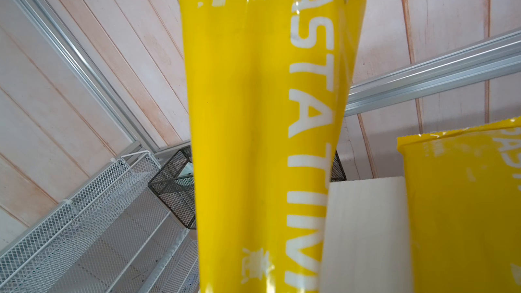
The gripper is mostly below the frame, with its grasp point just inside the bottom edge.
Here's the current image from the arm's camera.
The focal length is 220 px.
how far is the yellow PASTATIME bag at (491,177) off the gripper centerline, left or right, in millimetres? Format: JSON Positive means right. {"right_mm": 148}
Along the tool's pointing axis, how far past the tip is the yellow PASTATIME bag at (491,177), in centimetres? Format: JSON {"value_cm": 5.6}
